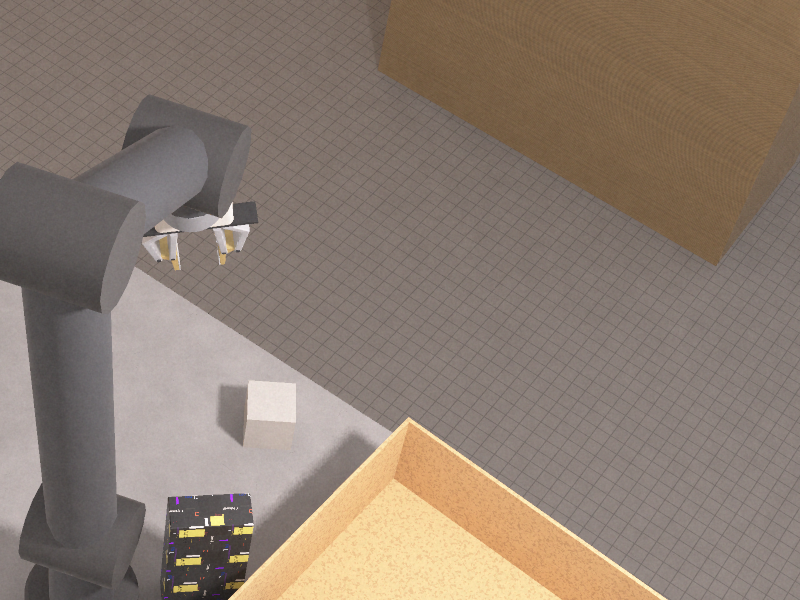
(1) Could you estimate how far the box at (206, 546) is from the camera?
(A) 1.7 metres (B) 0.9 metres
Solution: A
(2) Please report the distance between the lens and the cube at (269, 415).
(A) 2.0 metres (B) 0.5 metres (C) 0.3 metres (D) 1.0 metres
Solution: A
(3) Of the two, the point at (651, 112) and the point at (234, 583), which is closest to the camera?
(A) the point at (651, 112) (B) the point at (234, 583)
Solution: B
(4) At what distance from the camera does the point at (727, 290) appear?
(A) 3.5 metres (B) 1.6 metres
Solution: A
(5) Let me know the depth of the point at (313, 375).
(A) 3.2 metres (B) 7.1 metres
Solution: A
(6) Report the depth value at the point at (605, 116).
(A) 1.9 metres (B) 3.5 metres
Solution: B
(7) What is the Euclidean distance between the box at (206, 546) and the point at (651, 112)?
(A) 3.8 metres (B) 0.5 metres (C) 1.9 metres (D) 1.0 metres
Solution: C
